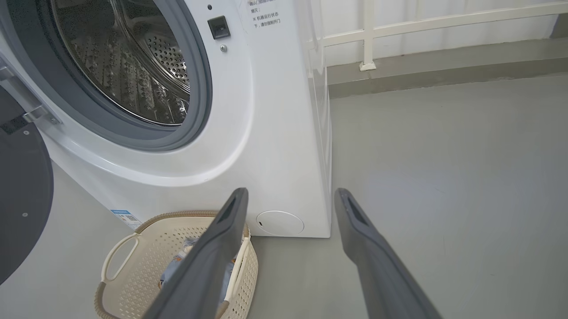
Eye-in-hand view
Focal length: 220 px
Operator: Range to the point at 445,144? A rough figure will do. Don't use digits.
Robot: sixty-four centimetres
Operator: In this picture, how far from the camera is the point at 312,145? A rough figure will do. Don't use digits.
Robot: thirty-two centimetres
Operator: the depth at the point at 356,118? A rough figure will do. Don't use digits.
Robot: eighty-five centimetres
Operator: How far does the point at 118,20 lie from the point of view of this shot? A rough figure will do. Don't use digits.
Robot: fifty-two centimetres
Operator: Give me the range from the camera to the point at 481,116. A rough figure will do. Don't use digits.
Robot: seventy centimetres
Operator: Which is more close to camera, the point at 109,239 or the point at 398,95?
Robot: the point at 109,239
